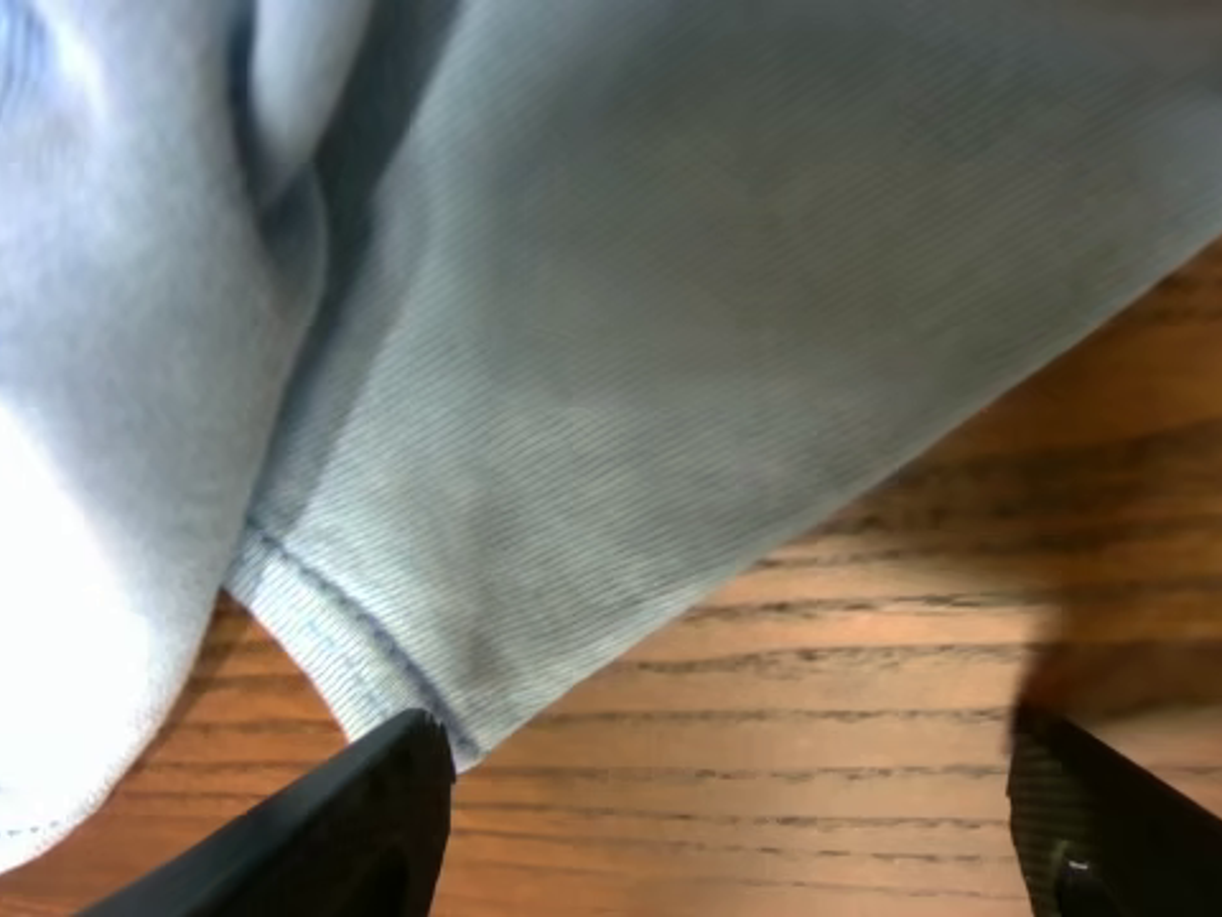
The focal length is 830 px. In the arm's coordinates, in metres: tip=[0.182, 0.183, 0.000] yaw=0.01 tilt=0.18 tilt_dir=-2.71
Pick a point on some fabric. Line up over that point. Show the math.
Fabric: pixel (456, 306)
Going straight down, the gripper lands at: (741, 693)
Error right in the image ≈ -0.031 m
Error up in the image ≈ 0.048 m
Image right, in the arm's axes = (cos(yaw), sin(yaw)) = (cos(0.01), sin(0.01)) = (1.000, 0.010)
Image up, in the arm's axes = (-sin(yaw), cos(yaw)) = (-0.010, 1.000)
Move = error right × image right + error up × image up = -0.031 × (1.000, 0.010) + 0.048 × (-0.010, 1.000) = (-0.031, 0.048) m
Target = tip + move = (0.182, 0.183) + (-0.031, 0.048) = (0.151, 0.231) m
Length of the move = √((-0.031)² + 0.048²) = 0.057 m
Lined up to begin with (within 0.02 m)? 0.057 ≥ 0.02, so no
